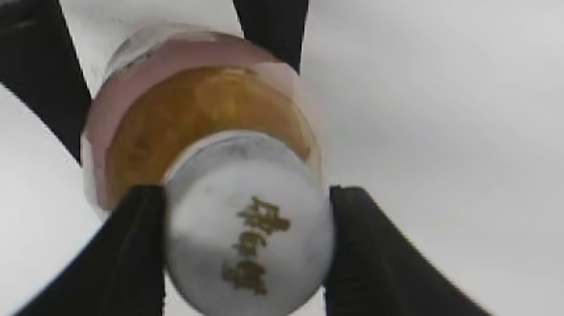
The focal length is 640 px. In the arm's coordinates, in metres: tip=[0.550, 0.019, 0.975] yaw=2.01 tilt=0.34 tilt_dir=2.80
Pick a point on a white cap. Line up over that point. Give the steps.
White cap: pixel (248, 253)
Going straight down, the gripper lands at: (248, 237)
Offset right in the picture: about -0.003 m
Offset up in the picture: about 0.001 m
Picture right, in the arm's axes = (cos(yaw), sin(yaw)) = (cos(2.01), sin(2.01)) = (-0.425, 0.905)
Picture up, in the arm's axes = (-sin(yaw), cos(yaw)) = (-0.905, -0.425)
Move = offset right * picture right + offset up * picture up = -0.003 * (-0.425, 0.905) + 0.001 * (-0.905, -0.425) = (0.000, -0.003) m
Target = tip + move = (0.550, 0.019) + (0.000, -0.003) = (0.550, 0.016) m
Distance to move = sqrt(0.000^2 + (-0.003)^2) = 0.003 m
Lined up before moving (within 0.02 m)? 0.003 < 0.02, so yes
